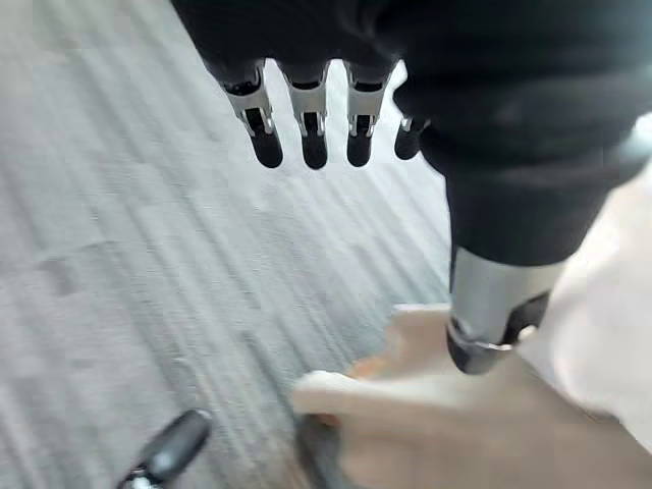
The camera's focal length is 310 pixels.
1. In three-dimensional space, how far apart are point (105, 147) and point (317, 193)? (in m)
0.482
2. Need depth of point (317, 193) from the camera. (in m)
0.842
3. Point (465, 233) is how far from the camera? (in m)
0.061
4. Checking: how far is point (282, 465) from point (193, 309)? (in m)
0.321
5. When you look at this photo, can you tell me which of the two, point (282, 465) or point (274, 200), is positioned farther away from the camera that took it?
point (274, 200)
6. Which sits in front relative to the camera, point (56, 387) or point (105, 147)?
point (56, 387)
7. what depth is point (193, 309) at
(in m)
0.584
